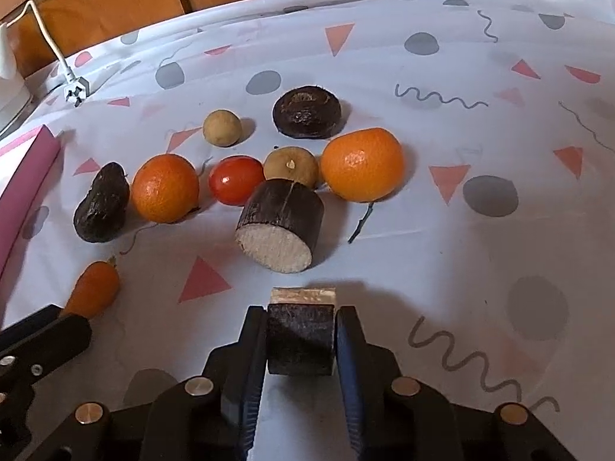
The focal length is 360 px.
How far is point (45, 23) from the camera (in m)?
0.403
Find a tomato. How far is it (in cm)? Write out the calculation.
Location: (237, 179)
Edges: (216, 201), (252, 157)
Size in pixels = sqrt((252 - 216)**2 + (201 - 157)**2) = 57 px
True size ~ 3.0 cm
Distance = focal length * true size / size in pixels = 360 * 3.0 / 57 = 18.9 cm
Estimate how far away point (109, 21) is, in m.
0.415
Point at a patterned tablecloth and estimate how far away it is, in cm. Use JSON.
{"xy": [515, 137], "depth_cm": 19.3}
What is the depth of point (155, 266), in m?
0.177
